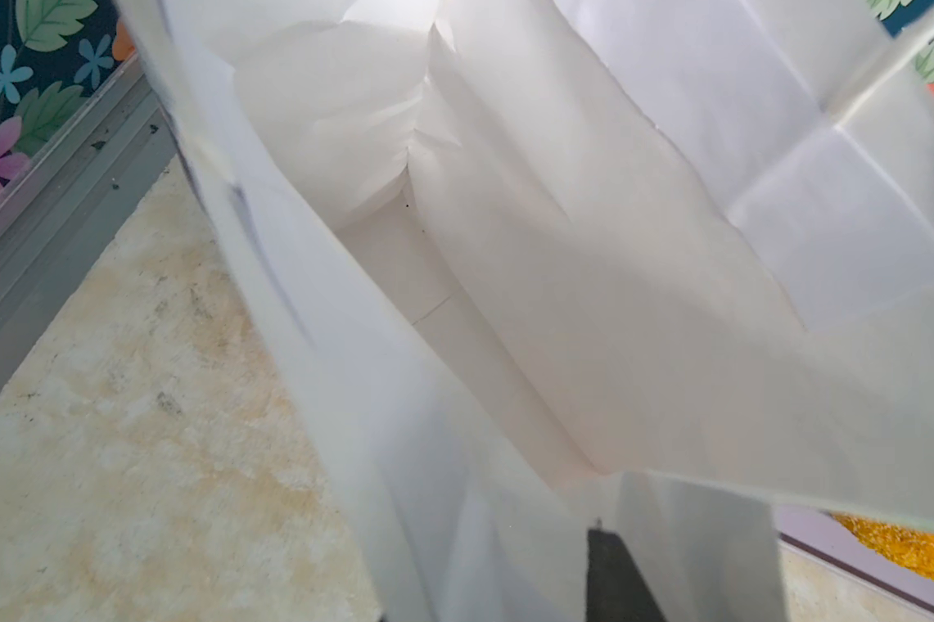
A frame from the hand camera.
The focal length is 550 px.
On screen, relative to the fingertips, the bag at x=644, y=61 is higher.
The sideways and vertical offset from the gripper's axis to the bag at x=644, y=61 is 28 mm to the right and 66 mm up.
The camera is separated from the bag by 135 mm.
